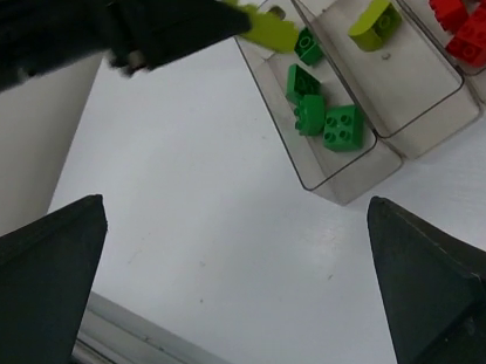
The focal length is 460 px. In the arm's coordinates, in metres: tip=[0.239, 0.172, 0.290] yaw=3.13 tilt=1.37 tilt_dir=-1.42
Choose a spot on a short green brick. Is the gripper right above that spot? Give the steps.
Short green brick: at (310, 110)
Going straight down, the gripper lands at: (476, 298)
Offset right in the picture ≈ -0.113 m
Offset up in the picture ≈ 0.185 m
Picture right, in the arm's axes = (cos(yaw), sin(yaw)) = (cos(3.13), sin(3.13)) = (-1.000, 0.012)
Picture up, in the arm's axes = (-sin(yaw), cos(yaw)) = (-0.012, -1.000)
Move = offset right × picture right + offset up × picture up = -0.113 × (-1.000, 0.012) + 0.185 × (-0.012, -1.000) = (0.111, -0.186) m
Goal = tip + move = (0.239, 0.172) + (0.111, -0.186) = (0.350, -0.014) m
Length of the move = √(0.111² + (-0.186)²) = 0.217 m
Lined up (within 0.02 m)? 0.217 ≥ 0.02, so no
